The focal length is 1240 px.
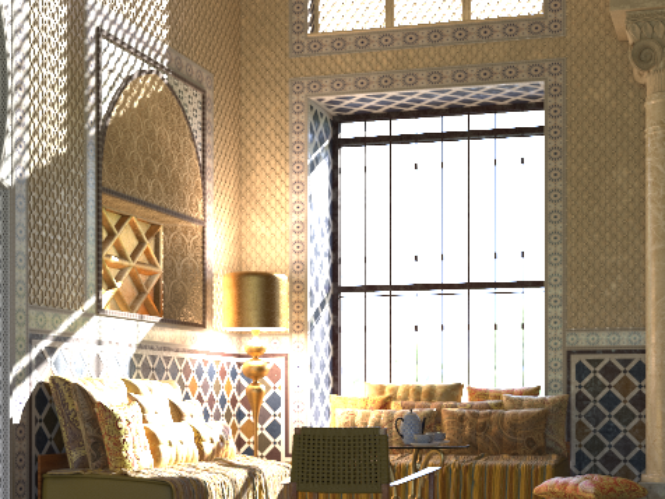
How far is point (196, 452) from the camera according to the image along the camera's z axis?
1163 centimetres

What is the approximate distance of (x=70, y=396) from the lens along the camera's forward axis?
10675mm

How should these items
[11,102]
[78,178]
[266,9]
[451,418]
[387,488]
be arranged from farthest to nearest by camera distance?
[266,9] > [451,418] > [78,178] > [11,102] > [387,488]

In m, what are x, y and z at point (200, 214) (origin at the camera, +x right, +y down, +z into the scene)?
(-1.46, -0.37, 13.96)

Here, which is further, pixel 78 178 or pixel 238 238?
pixel 238 238

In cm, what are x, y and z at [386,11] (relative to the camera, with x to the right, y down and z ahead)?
(65, -279, 1510)

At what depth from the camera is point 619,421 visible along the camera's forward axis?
44.1 ft

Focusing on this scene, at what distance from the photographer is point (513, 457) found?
12.8m

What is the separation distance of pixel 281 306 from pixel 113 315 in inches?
98.4

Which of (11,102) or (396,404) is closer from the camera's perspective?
(11,102)

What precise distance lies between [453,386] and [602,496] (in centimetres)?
310

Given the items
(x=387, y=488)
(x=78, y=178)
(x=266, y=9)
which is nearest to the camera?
(x=387, y=488)

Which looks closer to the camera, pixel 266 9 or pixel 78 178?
pixel 78 178

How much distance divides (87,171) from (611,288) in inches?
229

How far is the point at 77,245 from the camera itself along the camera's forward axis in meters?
11.4

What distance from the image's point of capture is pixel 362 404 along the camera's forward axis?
13878 millimetres

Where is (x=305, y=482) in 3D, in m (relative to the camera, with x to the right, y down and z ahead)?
(-0.18, 1.48, 7.76)

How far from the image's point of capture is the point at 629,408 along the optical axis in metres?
13.4

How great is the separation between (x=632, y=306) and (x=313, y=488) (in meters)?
6.81

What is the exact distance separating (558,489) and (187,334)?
446cm

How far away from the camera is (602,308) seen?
13643 mm

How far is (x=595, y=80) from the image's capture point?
550 inches

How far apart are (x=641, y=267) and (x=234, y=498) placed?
212 inches
